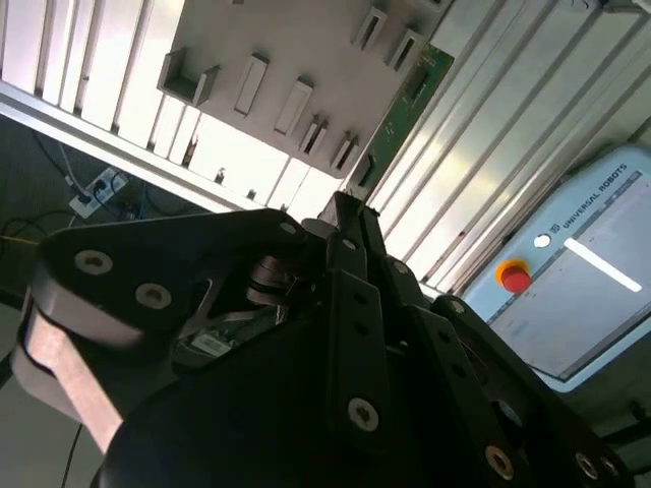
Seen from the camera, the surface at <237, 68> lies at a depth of 0.38 metres.
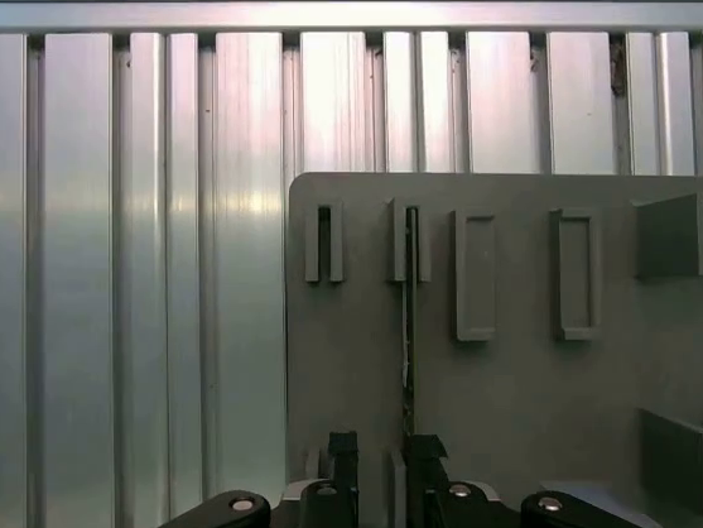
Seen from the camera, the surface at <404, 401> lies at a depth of 0.22 metres.
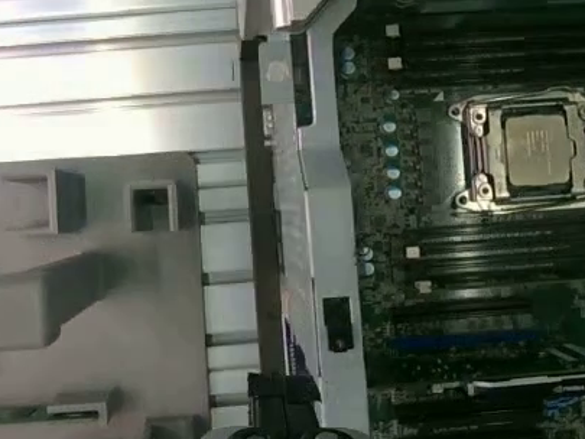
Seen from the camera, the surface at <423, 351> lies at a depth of 0.36 metres.
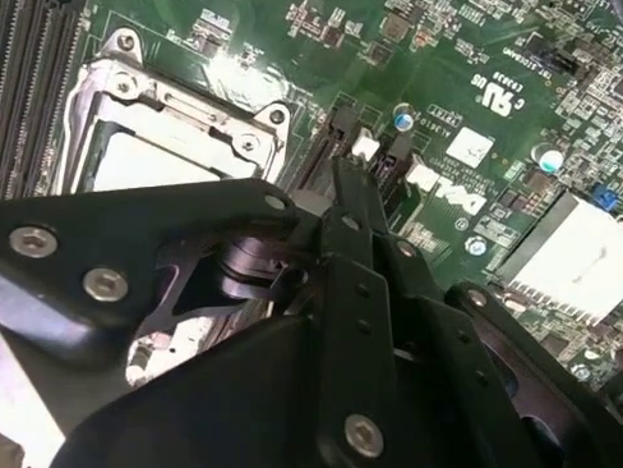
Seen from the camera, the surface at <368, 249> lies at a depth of 0.12 metres.
